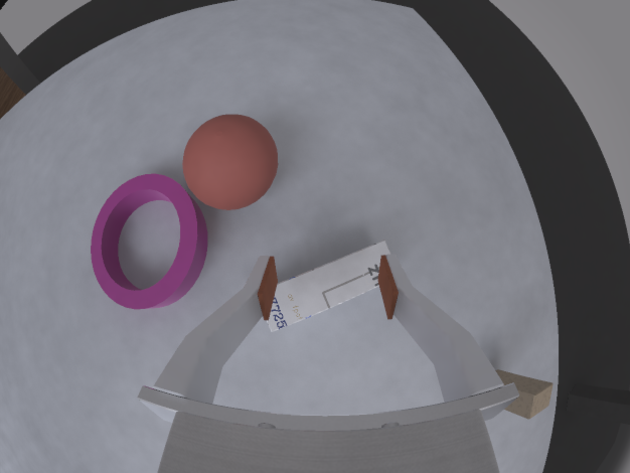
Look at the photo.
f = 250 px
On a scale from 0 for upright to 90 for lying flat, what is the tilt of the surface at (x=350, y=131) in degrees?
90°
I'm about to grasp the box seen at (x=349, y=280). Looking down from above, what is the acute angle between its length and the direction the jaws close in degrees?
22°
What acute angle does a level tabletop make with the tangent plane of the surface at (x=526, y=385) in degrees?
90°
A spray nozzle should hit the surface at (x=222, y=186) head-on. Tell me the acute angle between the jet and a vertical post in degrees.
56°
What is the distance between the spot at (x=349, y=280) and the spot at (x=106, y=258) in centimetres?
18.9 centimetres
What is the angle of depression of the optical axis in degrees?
76°
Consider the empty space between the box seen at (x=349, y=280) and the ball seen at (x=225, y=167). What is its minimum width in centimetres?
5.5 centimetres
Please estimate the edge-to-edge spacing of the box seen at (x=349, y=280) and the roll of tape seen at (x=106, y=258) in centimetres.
4.7 centimetres
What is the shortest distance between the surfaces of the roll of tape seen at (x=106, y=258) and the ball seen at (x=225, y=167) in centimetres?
0.5 centimetres
